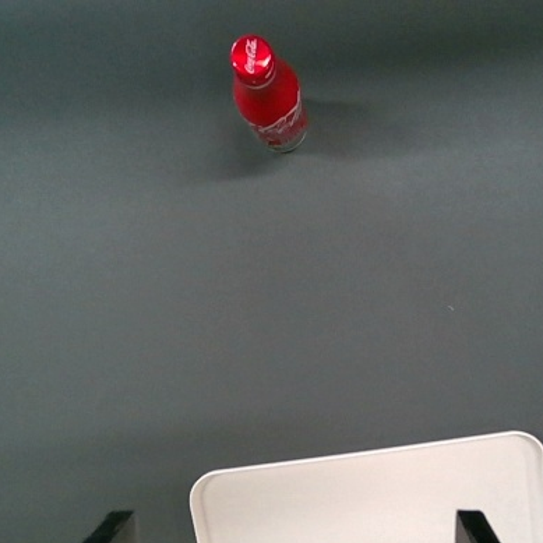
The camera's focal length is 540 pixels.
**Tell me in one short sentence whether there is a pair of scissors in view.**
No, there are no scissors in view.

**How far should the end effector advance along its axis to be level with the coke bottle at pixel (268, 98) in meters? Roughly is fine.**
0.26 m

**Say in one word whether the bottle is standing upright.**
Yes

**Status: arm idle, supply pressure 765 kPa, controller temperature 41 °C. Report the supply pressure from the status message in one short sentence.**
The supply pressure is 765 kPa.

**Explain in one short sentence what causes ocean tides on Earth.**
Tides are caused mainly by the gravitational pull of the Moon, with help from the Sun.

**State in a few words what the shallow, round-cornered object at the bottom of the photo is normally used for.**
Holding or carrying items.

